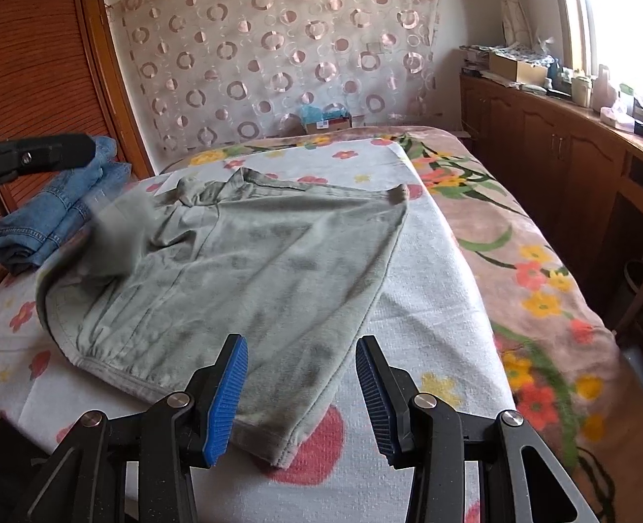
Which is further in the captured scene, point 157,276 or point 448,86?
point 448,86

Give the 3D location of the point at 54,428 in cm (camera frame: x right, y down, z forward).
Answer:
(-18.8, 11.7, 13.8)

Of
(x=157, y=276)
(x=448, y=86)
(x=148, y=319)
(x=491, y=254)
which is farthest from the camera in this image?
(x=448, y=86)

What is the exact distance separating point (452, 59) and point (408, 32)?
341mm

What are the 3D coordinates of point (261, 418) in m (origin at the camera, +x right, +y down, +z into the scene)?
(-0.029, 0.078, 0.140)

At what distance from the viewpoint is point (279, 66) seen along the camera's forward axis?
1766 mm

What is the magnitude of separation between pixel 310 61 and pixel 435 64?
825mm

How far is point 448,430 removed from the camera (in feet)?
0.22

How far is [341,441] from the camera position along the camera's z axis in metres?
0.13

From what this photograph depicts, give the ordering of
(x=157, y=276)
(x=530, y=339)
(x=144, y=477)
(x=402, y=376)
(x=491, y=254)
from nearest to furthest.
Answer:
1. (x=144, y=477)
2. (x=402, y=376)
3. (x=157, y=276)
4. (x=530, y=339)
5. (x=491, y=254)

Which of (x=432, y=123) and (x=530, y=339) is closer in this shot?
(x=530, y=339)

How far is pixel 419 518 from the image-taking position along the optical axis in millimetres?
43

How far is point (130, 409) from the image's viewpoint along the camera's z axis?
159mm

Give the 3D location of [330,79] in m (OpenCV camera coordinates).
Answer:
(0.077, -1.194, 1.821)

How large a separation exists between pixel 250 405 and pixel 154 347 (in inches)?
3.67

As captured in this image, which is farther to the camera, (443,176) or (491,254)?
(443,176)

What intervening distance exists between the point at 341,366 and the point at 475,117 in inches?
81.00

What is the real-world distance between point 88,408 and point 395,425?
0.21 m

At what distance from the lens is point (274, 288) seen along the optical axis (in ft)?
0.74

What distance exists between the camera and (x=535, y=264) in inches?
22.99

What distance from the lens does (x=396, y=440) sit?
0.07 metres

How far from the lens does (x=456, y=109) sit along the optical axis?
72.38 inches

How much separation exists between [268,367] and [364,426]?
0.06 meters
